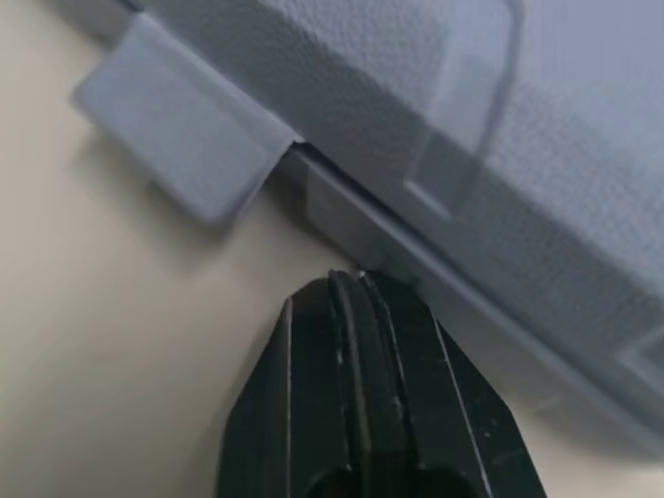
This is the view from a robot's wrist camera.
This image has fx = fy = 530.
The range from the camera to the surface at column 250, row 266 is ninety-three millimetres.
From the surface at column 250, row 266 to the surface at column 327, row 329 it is twenty-eight millimetres.
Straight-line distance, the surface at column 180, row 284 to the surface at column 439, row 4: sixty millimetres.
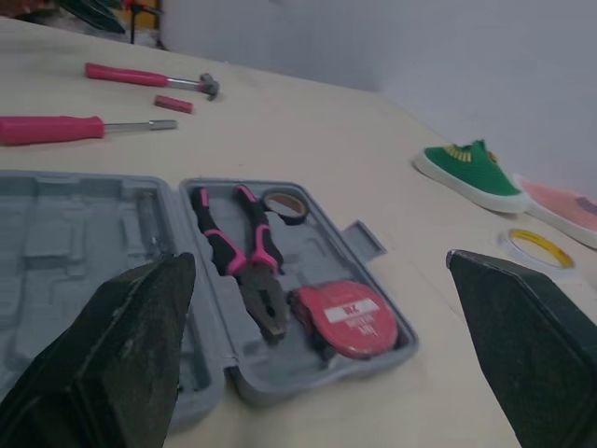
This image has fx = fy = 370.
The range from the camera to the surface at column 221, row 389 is one hundred sixty-seven millimetres.
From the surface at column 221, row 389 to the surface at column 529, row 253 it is four hundred eight millimetres.
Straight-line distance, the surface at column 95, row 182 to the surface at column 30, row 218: forty-eight millimetres.
